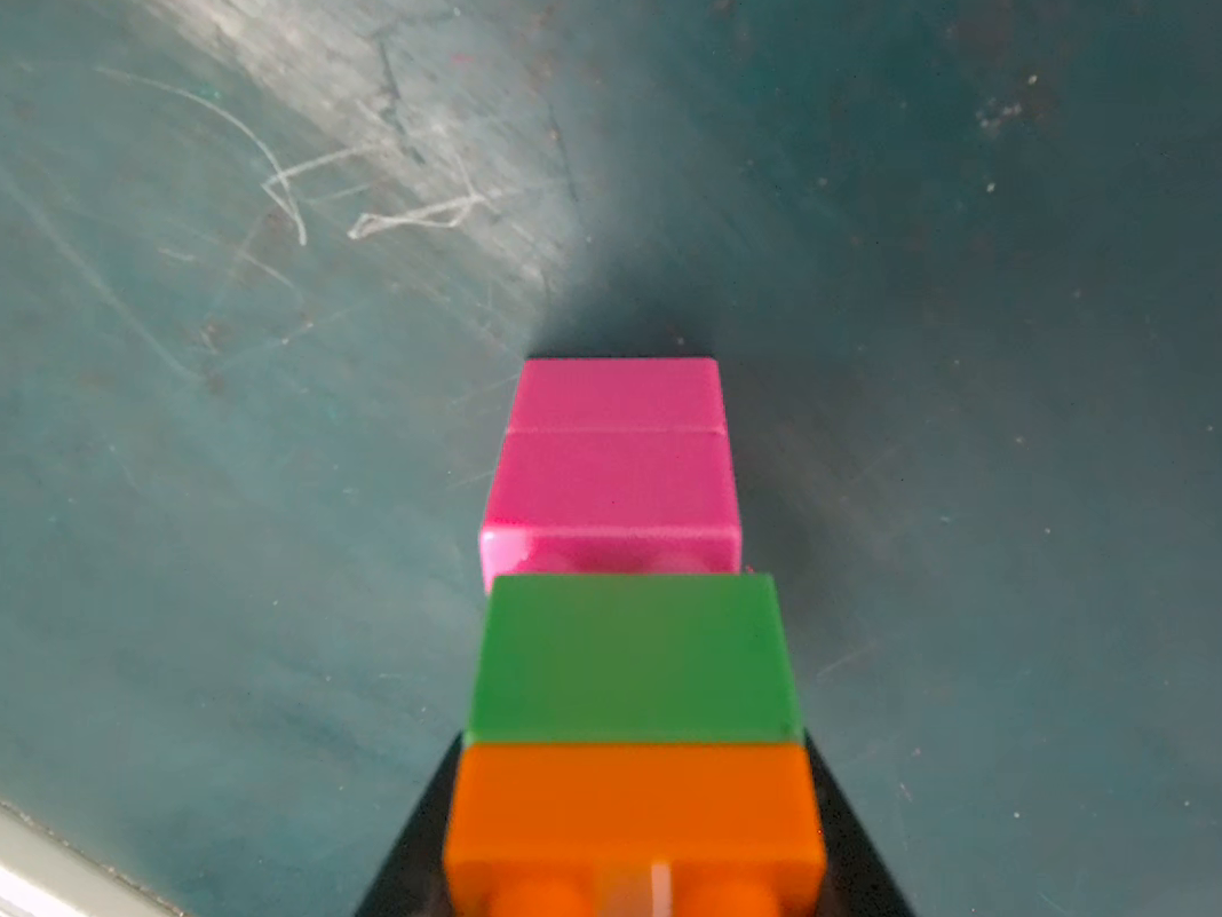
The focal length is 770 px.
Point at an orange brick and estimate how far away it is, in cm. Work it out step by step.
Location: (634, 863)
Opposite edges: (451, 891), (817, 891)
Span in the image = 817 - 451 = 366 px
Real span ≈ 3.3 cm
Depth = focal length · real span / span in the image = 770 · 3.3 / 366 = 6.9 cm
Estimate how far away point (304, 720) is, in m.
0.170
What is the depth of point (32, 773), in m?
0.179
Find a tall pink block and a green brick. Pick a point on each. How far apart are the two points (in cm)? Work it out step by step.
Tall pink block: at (611, 497), depth ≈ 9.8 cm
Green brick: at (611, 658), depth ≈ 8.0 cm
Offset in the image plane ≈ 1.3 cm
Depth offset = 9.8 - 8.0 = 1.8 cm
Straight-line distance = √(offset in the image plane² + depth offset²) = √(1.3² + 1.8²) = 2.2 cm
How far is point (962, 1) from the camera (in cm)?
10.4
